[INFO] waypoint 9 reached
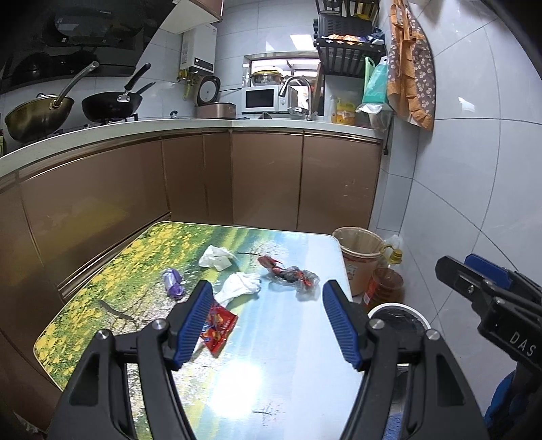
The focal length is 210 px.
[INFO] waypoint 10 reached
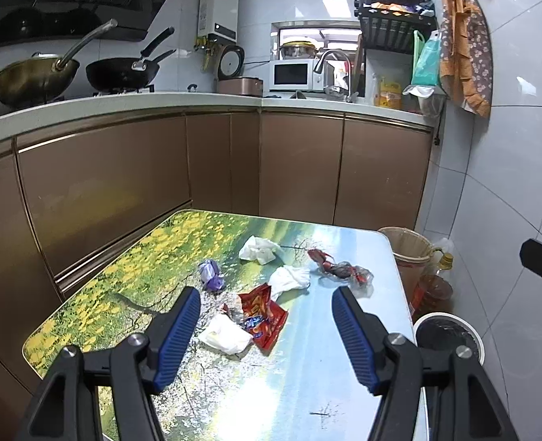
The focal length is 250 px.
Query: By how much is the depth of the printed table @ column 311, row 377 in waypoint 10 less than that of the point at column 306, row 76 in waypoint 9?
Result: 1171mm
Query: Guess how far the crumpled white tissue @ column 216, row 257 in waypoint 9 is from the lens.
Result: around 434mm
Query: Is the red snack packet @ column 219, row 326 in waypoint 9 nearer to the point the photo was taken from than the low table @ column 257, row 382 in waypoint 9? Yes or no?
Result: no
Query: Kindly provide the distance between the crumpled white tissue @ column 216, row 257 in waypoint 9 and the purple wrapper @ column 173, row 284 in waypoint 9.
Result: around 115mm
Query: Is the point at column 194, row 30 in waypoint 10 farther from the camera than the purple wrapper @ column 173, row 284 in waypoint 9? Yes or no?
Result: yes
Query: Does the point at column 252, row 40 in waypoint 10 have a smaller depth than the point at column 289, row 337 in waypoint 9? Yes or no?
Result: no
